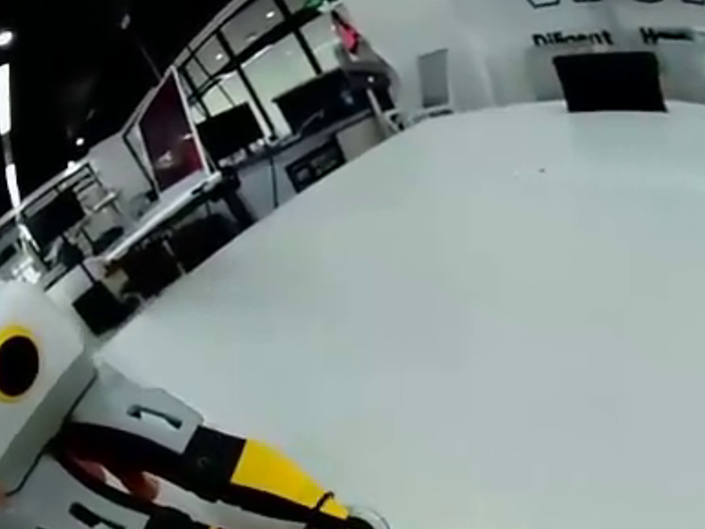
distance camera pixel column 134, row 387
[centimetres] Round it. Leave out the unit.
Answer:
15
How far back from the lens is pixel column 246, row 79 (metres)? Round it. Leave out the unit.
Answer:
3.76
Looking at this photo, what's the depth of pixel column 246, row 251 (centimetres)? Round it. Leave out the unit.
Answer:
58
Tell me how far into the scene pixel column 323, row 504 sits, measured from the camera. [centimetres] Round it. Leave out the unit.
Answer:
12
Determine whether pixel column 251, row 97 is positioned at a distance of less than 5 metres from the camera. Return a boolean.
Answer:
true
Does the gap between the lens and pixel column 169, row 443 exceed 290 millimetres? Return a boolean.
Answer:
false
